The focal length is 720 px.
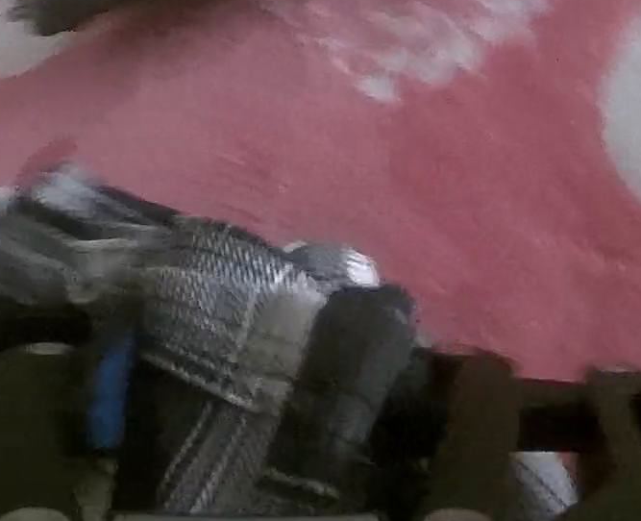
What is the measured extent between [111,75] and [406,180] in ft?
0.65

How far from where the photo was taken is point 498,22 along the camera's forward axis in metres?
0.21

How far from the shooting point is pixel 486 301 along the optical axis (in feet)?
0.53

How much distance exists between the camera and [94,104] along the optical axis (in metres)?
0.33

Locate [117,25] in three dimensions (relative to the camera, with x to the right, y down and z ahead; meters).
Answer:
(-0.110, -0.127, 0.364)

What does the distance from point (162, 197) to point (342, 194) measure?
7.7 centimetres

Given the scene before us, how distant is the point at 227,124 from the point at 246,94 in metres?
0.01

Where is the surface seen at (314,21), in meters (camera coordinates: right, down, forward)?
(-0.001, -0.092, 0.267)

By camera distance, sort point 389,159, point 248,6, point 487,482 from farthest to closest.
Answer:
1. point 248,6
2. point 389,159
3. point 487,482

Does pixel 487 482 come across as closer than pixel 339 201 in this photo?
Yes

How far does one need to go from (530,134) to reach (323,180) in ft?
0.21

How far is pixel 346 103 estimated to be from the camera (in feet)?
0.75

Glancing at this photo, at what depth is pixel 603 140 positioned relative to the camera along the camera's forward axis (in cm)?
16.8

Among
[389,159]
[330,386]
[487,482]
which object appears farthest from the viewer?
[389,159]

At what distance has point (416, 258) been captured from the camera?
0.589 ft

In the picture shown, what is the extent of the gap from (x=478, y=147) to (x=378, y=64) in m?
0.06

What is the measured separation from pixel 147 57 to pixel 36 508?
11.61 inches

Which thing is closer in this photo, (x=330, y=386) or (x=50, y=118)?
(x=330, y=386)

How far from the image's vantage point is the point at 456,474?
0.231ft

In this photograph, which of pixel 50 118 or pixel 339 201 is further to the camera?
pixel 50 118

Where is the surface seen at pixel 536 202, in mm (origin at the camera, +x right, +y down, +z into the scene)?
(53, -13, 170)

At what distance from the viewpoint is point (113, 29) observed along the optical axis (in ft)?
1.20

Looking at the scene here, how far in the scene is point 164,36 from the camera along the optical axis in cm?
32.7
